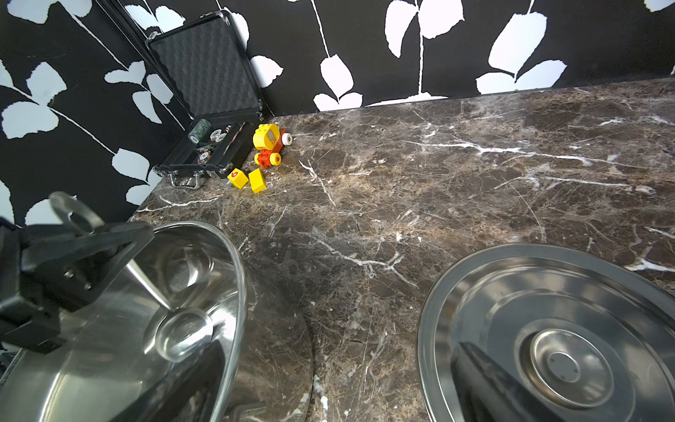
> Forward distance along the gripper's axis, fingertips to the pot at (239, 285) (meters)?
The along-axis distance from the fingertips to the pot at (239, 285) works out to 0.078 meters.
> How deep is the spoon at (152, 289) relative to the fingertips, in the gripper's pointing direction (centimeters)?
Moving straight along its axis, the tool tip reaches the level of the spoon at (152, 289) after 15.2 centimeters.
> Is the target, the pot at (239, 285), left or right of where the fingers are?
To reach the pot at (239, 285), the hand has to go left.
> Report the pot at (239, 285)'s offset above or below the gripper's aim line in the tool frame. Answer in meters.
The up/down move of the end effector in its own frame that lines it up with the pot at (239, 285) is 0.037 meters down.
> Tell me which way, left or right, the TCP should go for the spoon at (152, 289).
Horizontally, the spoon at (152, 289) is offset from the gripper to the left.
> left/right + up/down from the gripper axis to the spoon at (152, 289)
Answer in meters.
In the gripper's own frame, pointing the fingers straight at the spoon at (152, 289) calls for a shift of 0.220 meters to the left and 0.111 meters down.
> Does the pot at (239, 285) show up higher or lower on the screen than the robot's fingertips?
The pot at (239, 285) is higher in the picture.
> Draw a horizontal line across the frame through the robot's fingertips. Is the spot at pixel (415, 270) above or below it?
The spot at pixel (415, 270) appears above the robot's fingertips in the frame.
